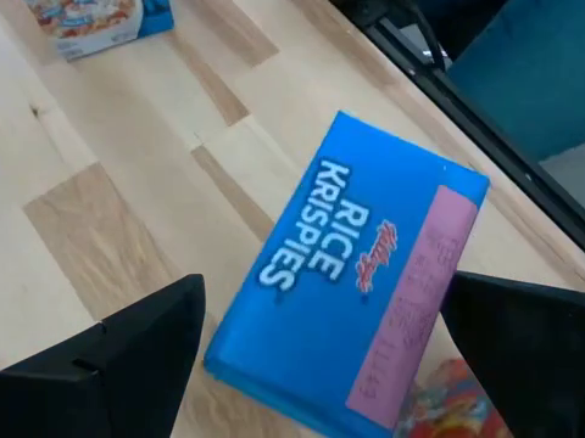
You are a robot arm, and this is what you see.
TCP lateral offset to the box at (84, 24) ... Left 129 mm.
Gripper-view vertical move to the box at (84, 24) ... Up.
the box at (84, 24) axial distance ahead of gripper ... 158 mm.
